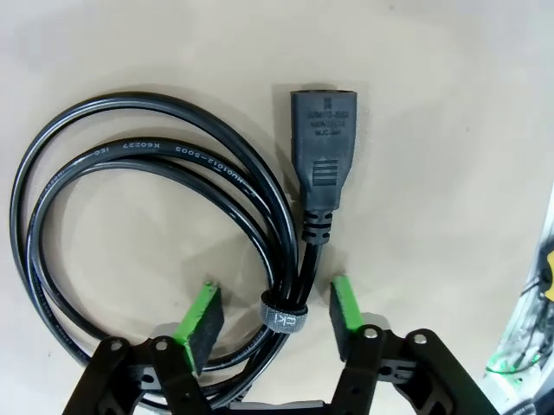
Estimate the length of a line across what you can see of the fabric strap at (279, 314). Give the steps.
Real size ~ 2.1 cm
Endpoints: (261, 308), (304, 323)
Apparent size = sqrt((304 - 261)**2 + (323 - 308)**2) = 46 px
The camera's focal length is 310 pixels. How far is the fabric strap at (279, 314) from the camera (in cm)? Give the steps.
Distance from the camera = focal length * real size / apparent size = 310 * 2.1 / 46 = 14.2 cm
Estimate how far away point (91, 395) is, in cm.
7.1
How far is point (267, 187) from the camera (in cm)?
11.9
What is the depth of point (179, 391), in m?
0.078
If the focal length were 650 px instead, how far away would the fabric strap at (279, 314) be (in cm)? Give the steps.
Distance from the camera = focal length * real size / apparent size = 650 * 2.1 / 46 = 29.7 cm
